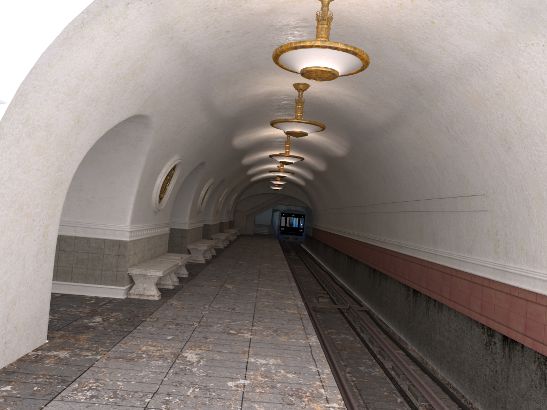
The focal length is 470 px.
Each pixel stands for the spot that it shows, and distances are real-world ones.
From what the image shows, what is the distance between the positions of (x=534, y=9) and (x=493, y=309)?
4.22 metres

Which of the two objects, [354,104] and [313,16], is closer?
[313,16]

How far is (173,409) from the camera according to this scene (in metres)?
3.80

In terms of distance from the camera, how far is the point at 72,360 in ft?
15.5

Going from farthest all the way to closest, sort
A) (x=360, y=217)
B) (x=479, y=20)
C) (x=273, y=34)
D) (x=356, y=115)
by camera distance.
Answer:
(x=360, y=217), (x=356, y=115), (x=273, y=34), (x=479, y=20)

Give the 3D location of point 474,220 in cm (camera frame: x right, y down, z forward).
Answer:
(311, 24, 735)

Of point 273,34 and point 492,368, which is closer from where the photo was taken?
point 273,34

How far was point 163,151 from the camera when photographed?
8.44 m

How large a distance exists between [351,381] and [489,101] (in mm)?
5178

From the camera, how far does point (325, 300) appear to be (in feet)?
49.4

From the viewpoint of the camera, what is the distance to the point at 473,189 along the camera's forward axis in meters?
7.16

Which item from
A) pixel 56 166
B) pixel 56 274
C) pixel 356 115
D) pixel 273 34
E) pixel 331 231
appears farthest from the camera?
pixel 331 231

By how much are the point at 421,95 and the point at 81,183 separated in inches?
221

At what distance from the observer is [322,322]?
12.7 meters

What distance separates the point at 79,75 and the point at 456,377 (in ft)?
23.8

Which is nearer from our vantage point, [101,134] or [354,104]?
[101,134]

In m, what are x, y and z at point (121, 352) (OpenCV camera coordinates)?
(-1.64, 1.59, 5.11)

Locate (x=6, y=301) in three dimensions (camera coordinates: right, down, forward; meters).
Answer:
(-2.45, 0.88, 4.34)

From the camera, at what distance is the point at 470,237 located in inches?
297

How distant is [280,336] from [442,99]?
390cm

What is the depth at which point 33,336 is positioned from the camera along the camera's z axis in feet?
16.2

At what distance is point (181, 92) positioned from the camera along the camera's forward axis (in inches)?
271

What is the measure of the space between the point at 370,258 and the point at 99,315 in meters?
9.60
